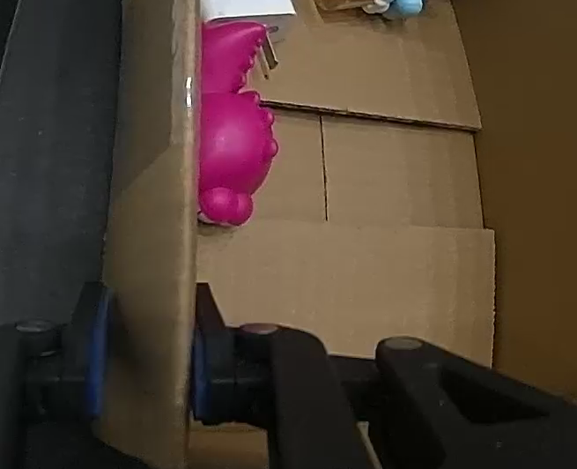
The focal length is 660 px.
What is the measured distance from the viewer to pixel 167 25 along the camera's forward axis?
13.5cm

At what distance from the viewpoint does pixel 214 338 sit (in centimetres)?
11.1

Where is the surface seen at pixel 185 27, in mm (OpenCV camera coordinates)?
(-20, -42, 127)

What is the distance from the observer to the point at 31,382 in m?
0.09

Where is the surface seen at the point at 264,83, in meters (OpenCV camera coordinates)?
(-0.007, -0.050, 0.215)

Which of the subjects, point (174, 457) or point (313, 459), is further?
point (174, 457)

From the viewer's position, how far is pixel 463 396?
0.09m

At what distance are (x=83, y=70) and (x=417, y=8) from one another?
12.1 cm

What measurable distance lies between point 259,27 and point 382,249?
0.08 meters

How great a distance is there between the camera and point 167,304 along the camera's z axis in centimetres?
12.0

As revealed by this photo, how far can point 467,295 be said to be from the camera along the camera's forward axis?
0.749 feet

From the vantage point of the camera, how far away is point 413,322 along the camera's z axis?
8.58 inches

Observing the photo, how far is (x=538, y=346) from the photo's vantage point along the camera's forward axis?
213 millimetres

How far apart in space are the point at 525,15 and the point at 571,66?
1.17 inches

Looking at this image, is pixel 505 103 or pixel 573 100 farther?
pixel 505 103

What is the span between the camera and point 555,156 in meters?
0.21

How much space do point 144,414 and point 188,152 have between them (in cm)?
5.2

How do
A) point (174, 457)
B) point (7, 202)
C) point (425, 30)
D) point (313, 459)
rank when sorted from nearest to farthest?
point (313, 459) → point (174, 457) → point (7, 202) → point (425, 30)

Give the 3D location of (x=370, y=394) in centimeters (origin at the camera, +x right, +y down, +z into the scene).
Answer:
(1.3, 2.5, 10.0)

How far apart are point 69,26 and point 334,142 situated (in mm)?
100

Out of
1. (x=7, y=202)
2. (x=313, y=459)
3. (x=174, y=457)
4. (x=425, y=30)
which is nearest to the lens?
(x=313, y=459)

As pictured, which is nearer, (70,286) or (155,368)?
(155,368)
